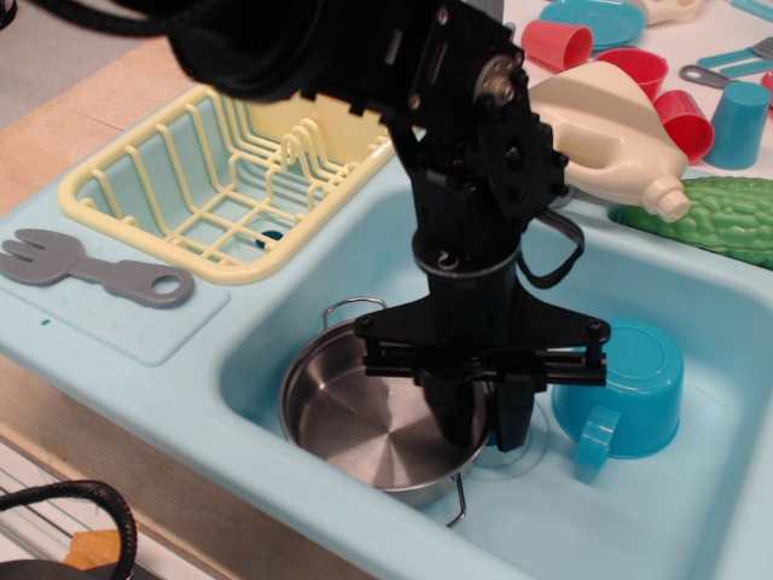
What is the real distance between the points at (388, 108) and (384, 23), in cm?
2.0
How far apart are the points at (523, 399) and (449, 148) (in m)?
0.110
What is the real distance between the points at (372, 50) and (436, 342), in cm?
14.0
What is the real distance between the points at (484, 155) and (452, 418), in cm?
13.6
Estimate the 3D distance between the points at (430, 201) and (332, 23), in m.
0.107
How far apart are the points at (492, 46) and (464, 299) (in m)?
0.098
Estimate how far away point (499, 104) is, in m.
0.213
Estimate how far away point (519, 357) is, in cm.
29.6
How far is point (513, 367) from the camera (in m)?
0.296
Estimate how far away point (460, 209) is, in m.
0.243
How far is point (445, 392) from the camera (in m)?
0.306
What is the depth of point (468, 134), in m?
0.215
